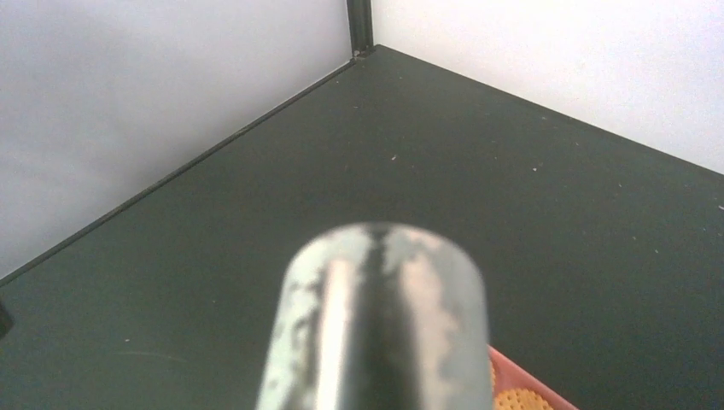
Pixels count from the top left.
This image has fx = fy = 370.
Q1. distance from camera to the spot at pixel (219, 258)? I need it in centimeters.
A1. roughly 37.4 cm

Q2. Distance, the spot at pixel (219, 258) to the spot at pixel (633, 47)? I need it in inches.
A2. roughly 19.0 in

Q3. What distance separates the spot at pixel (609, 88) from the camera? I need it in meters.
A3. roughly 0.422 m

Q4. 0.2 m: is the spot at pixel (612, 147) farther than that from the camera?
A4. yes

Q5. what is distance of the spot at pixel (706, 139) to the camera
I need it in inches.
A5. roughly 15.1 in

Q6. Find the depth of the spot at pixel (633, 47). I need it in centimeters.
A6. roughly 38.4 cm

